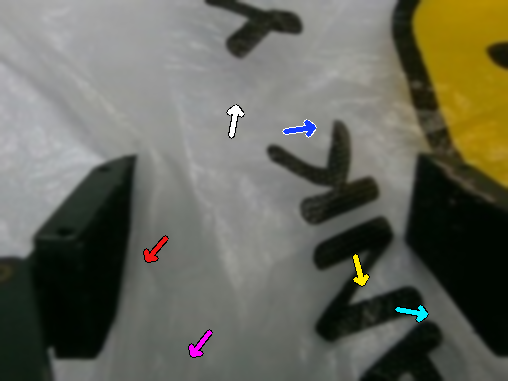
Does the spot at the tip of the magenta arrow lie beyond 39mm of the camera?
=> yes
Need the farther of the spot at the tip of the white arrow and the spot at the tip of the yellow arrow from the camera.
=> the spot at the tip of the white arrow
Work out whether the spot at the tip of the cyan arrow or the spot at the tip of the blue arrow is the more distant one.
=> the spot at the tip of the blue arrow
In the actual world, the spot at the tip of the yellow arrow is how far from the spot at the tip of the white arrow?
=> about 54mm
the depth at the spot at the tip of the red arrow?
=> about 92mm
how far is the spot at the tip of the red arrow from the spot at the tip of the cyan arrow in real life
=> about 58mm
